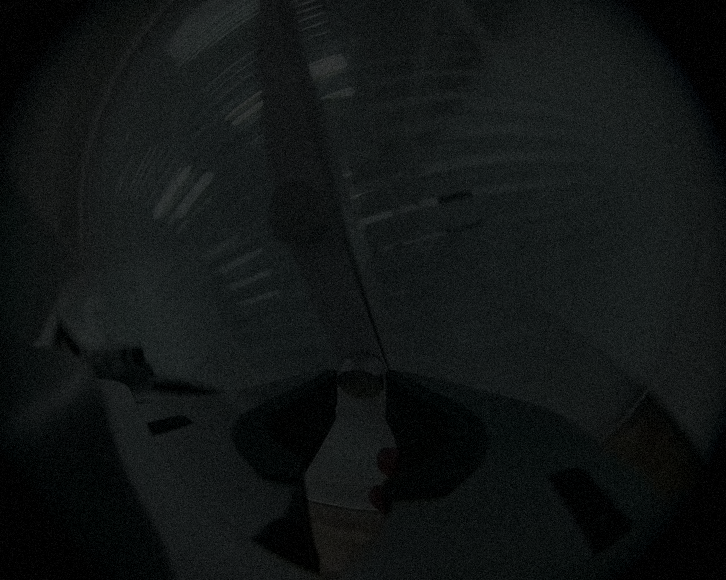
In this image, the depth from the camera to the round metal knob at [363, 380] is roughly 0.102 m.
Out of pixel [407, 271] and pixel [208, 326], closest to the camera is pixel [407, 271].
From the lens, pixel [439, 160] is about 0.081 m away.
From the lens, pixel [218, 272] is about 0.147 m away.
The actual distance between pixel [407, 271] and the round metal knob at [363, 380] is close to 0.075 m.
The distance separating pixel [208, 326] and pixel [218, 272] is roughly 0.093 m.
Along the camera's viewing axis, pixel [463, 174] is 0.081 m out.
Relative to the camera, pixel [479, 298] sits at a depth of 0.100 m.
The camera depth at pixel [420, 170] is 0.085 m.
